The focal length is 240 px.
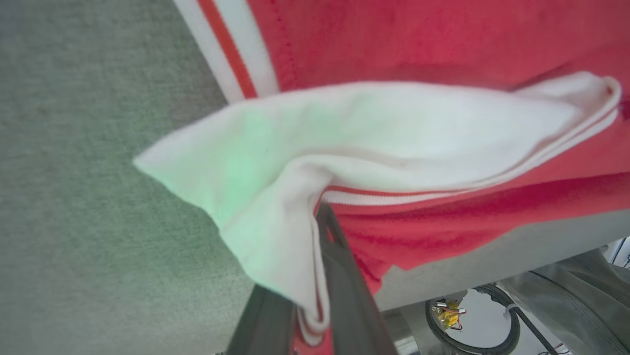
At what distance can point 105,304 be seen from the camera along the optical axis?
106 mm

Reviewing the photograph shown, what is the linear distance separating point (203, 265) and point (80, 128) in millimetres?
69

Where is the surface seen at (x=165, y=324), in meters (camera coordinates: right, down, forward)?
(-0.079, 0.083, 0.123)

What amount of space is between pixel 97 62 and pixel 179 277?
90 mm

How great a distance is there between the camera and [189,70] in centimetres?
6.7

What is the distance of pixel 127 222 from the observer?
87mm

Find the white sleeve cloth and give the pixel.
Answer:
(344, 128)

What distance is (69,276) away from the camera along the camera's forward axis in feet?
0.304

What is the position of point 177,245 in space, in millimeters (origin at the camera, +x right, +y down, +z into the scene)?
(-56, 32, 97)

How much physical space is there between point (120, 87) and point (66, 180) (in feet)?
0.125

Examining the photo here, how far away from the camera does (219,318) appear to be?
13.0 centimetres

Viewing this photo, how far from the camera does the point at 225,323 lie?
0.439ft

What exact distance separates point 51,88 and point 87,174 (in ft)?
0.091

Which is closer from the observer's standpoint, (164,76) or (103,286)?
(164,76)

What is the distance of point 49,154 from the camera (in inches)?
2.78

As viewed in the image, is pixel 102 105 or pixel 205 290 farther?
pixel 205 290

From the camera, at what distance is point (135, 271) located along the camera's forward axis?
9.9 centimetres
